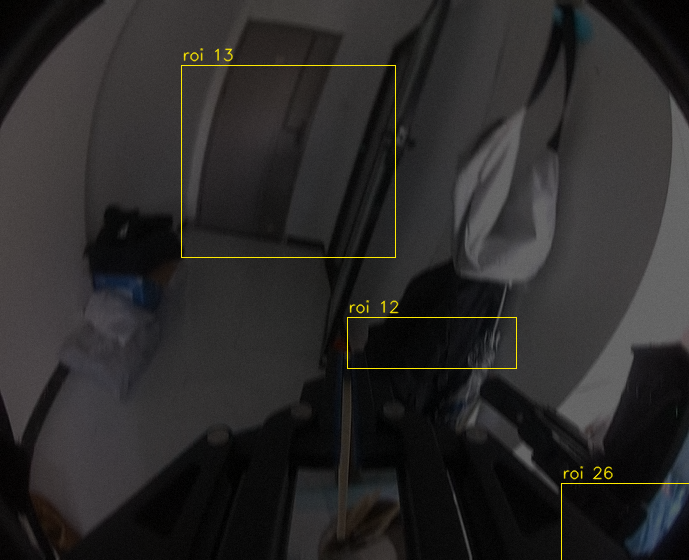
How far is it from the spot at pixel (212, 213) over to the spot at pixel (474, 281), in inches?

90.1 inches

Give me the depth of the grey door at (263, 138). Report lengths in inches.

72.7 inches

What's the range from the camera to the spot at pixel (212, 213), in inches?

82.9 inches

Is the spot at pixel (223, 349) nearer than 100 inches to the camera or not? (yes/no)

yes

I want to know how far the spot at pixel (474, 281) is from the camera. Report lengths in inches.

17.3 inches

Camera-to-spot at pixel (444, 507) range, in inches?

1.5 inches

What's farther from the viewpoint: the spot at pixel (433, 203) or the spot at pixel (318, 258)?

the spot at pixel (318, 258)

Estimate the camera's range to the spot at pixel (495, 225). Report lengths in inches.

15.4 inches

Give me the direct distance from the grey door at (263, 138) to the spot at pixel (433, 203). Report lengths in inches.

69.2 inches

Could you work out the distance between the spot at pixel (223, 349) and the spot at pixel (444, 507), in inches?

46.7 inches

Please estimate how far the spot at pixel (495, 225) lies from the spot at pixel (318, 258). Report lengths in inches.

76.3 inches

